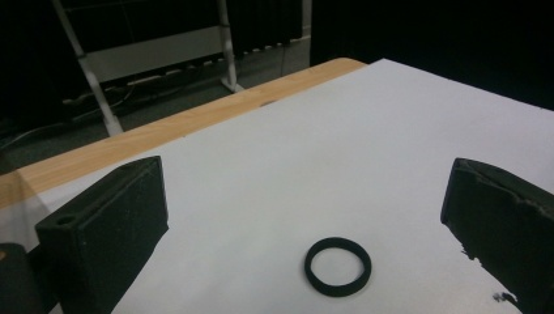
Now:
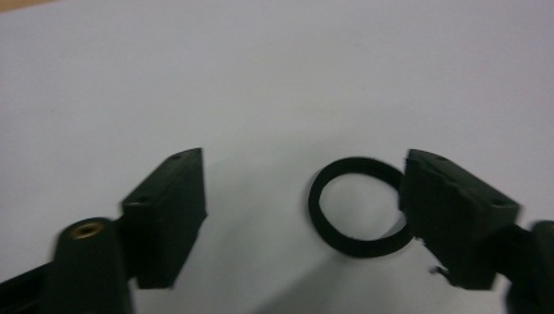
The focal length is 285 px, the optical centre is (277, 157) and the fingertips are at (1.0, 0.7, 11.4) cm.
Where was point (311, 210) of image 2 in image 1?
[306, 272]
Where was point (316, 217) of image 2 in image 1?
[310, 276]
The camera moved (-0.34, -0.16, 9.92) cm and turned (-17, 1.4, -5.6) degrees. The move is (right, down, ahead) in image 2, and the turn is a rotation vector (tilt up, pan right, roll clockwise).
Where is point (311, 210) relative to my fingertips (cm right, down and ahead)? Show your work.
In image 1: (306, 272)
Lens distortion: small
Without the rotation = (306, 272) rotated by (17, -1.4, 5.6) degrees = (291, 184)
Parallax in y = 184 - 210 = -26 px
Pixels from centre = 184 - 157 = 27 px
Depth = (focal length * move down - pixels from centre * move ahead) / parallax = (285 * (-0.16) - 27 * 9.92) / (-26) = (-45.6 - 267.84) / (-26) = -313.44 / (-26) = 12.1 cm
Right of the camera = (x - centre x) * depth / focal length = (311 - 277) * 12.1 / 285 = 1.4 cm
Down from the camera = (y - centre y) * depth / focal length = (210 - 157) * 12.1 / 285 = 2.3 cm
Offset = (right, down, depth) - fingertips = (1.4, 2.3, 12.1) - (1.0, 0.7, 11.4) = (0.4, 1.6, 0.7) cm
Would the fingertips close on that exact spot? maybe
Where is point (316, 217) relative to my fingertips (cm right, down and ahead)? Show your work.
In image 1: (310, 276)
Lens distortion: small
Without the rotation = (310, 276) rotated by (17, -1.4, 5.6) degrees = (294, 187)
Parallax in y = 187 - 217 = -30 px
Pixels from centre = 187 - 157 = 30 px
Depth = (focal length * move down - pixels from centre * move ahead) / parallax = (285 * (-0.16) - 30 * 9.92) / (-30) = (-45.6 - 297.6) / (-30) = -343.2 / (-30) = 11.4 cm
Right of the camera = (x - centre x) * depth / focal length = (316 - 277) * 11.4 / 285 = 1.6 cm
Down from the camera = (y - centre y) * depth / focal length = (217 - 157) * 11.4 / 285 = 2.4 cm
Offset = (right, down, depth) - fingertips = (1.6, 2.4, 11.4) - (1.0, 0.7, 11.4) = (0.6, 1.7, 0.0) cm
Would the fingertips close on that exact spot? maybe
